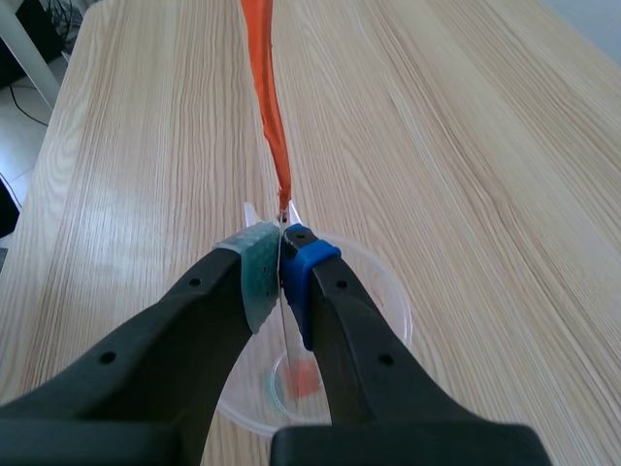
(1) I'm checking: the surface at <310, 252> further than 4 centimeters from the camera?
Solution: Yes.
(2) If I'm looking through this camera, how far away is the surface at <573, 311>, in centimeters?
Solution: 25.4 centimeters.
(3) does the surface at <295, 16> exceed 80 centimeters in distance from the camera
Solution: No.
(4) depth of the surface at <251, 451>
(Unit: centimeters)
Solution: 21.2 centimeters.
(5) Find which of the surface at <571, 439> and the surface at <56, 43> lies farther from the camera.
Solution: The surface at <56, 43>.
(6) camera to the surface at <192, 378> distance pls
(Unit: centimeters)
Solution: 8.1 centimeters.
